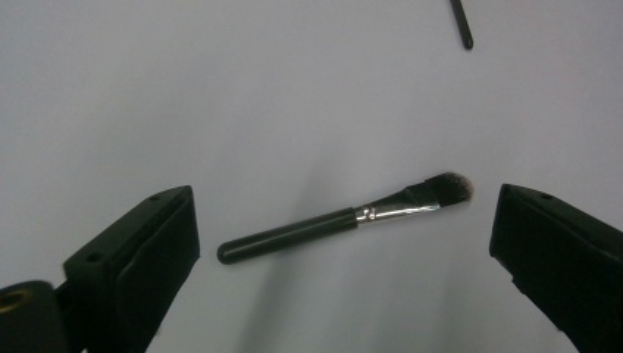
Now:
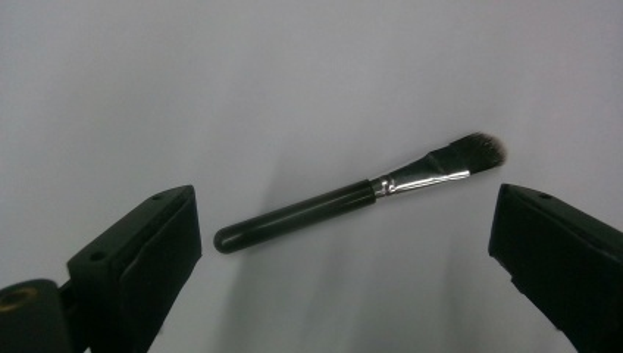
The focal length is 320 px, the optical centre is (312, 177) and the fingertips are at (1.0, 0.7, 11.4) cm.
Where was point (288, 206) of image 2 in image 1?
[283, 226]
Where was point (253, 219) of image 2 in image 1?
[252, 236]
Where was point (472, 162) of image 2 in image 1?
[442, 197]
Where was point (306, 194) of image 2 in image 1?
[298, 217]
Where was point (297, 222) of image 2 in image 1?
[290, 240]
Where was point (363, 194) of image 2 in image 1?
[347, 220]
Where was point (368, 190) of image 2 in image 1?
[351, 216]
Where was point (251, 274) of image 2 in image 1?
[251, 285]
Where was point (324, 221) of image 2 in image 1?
[314, 241]
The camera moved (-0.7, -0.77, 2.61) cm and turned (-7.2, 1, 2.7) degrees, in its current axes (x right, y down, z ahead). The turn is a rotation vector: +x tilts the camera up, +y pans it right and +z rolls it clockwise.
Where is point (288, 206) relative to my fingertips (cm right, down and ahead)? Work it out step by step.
In image 1: (283, 226)
Lens distortion: small
Without the rotation = (283, 226) rotated by (7.2, -1, -2.7) degrees = (279, 187)
Shift in y = 187 - 206 = -19 px
Pixels from centre = 187 - 177 = 10 px
Depth = (focal length * move down - pixels from centre * move ahead) / shift = (320 * (-0.77) - 10 * 2.61) / (-19) = (-246.4 - 26.1) / (-19) = -272.5 / (-19) = 14.3 cm
Right of the camera = (x - centre x) * depth / focal length = (288 - 312) * 14.3 / 320 = -1.1 cm
Down from the camera = (y - centre y) * depth / focal length = (206 - 177) * 14.3 / 320 = 1.3 cm
Offset = (right, down, depth) - fingertips = (-1.1, 1.3, 14.3) - (1.0, 0.7, 11.4) = (-2.1, 0.6, 2.9) cm
Would closing now pinch that exact spot? no
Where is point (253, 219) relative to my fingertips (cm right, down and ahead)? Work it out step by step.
In image 1: (252, 236)
Lens distortion: small
Without the rotation = (252, 236) rotated by (7.2, -1, -2.7) degrees = (249, 198)
Shift in y = 198 - 219 = -21 px
Pixels from centre = 198 - 177 = 21 px
Depth = (focal length * move down - pixels from centre * move ahead) / shift = (320 * (-0.77) - 21 * 2.61) / (-21) = (-246.4 - 54.81) / (-21) = -301.21 / (-21) = 14.3 cm
Right of the camera = (x - centre x) * depth / focal length = (253 - 312) * 14.3 / 320 = -2.6 cm
Down from the camera = (y - centre y) * depth / focal length = (219 - 177) * 14.3 / 320 = 1.9 cm
Offset = (right, down, depth) - fingertips = (-2.6, 1.9, 14.3) - (1.0, 0.7, 11.4) = (-3.6, 1.2, 2.9) cm
Would closing now pinch that exact spot? no
